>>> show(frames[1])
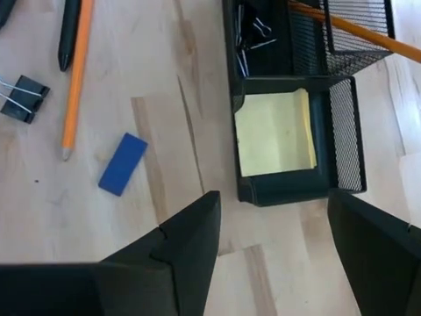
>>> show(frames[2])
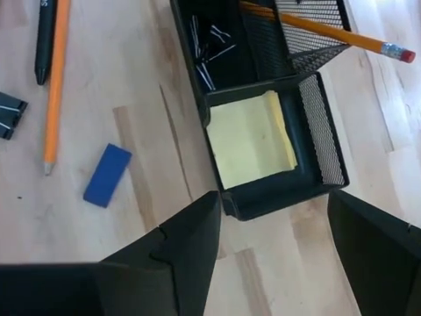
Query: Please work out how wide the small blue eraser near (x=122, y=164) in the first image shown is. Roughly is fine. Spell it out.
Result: twenty millimetres
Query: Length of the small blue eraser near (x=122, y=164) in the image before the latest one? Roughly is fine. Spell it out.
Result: fifty millimetres
